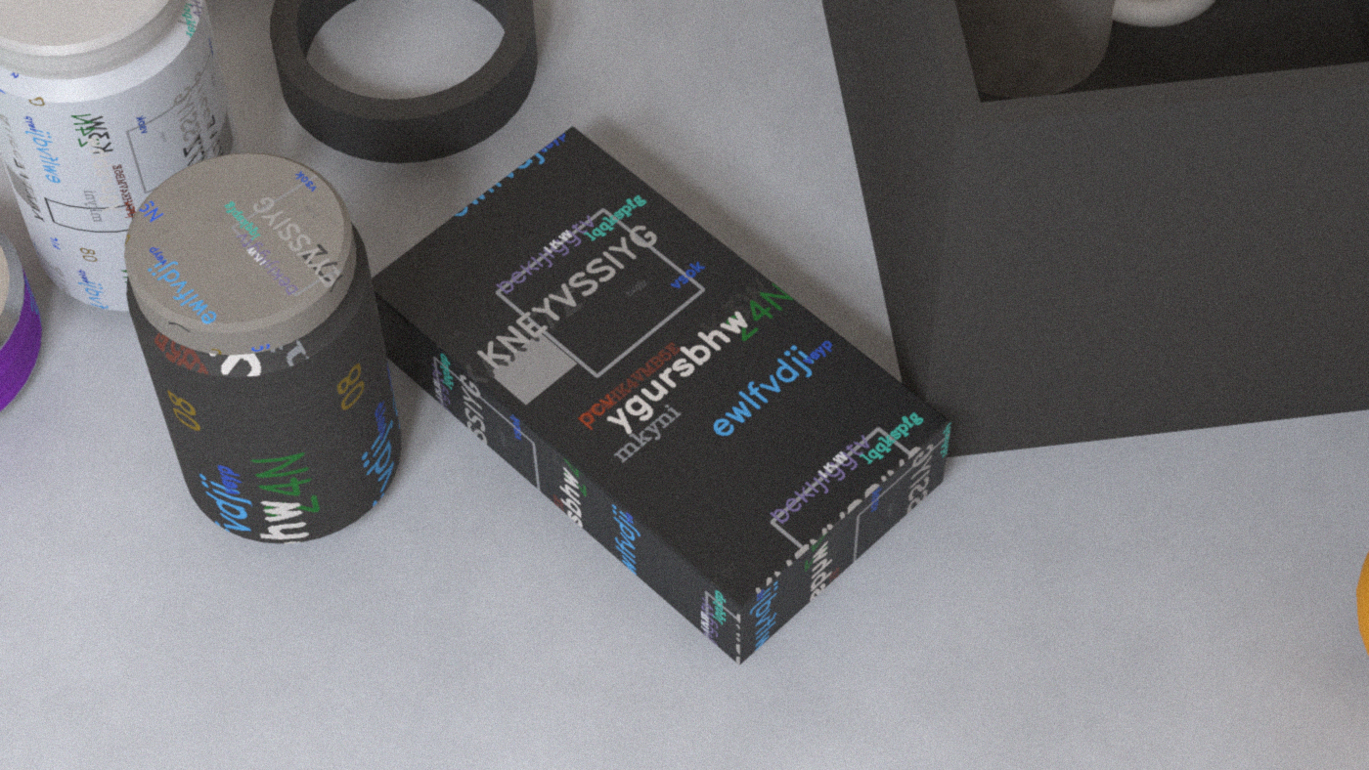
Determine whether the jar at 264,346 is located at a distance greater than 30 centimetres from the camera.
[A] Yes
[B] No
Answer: [A] Yes
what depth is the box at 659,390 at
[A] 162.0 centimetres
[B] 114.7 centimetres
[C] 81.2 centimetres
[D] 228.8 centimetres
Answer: [C] 81.2 centimetres
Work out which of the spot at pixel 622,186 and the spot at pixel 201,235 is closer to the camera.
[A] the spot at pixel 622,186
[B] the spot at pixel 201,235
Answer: [B] the spot at pixel 201,235
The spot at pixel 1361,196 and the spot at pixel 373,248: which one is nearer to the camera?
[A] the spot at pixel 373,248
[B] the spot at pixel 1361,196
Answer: [B] the spot at pixel 1361,196
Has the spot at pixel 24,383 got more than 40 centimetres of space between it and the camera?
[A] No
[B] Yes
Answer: [B] Yes
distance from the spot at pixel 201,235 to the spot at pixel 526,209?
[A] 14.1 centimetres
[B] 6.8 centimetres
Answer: [A] 14.1 centimetres
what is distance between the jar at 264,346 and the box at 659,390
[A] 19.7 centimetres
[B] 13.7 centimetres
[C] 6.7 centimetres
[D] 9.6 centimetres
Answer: [B] 13.7 centimetres
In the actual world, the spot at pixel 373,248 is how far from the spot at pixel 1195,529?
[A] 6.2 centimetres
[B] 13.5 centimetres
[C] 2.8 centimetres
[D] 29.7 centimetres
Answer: [D] 29.7 centimetres
